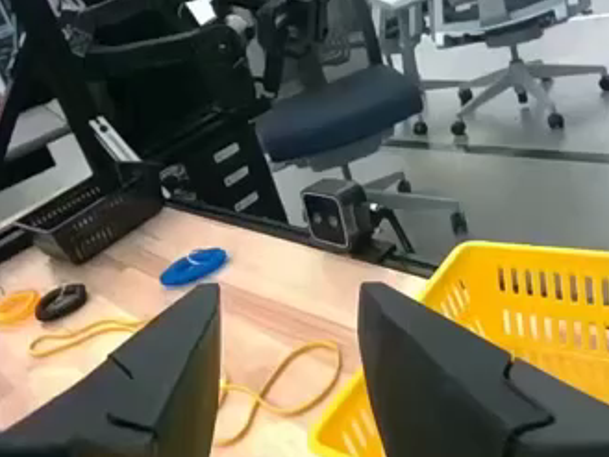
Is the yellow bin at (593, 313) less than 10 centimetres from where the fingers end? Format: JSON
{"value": false}
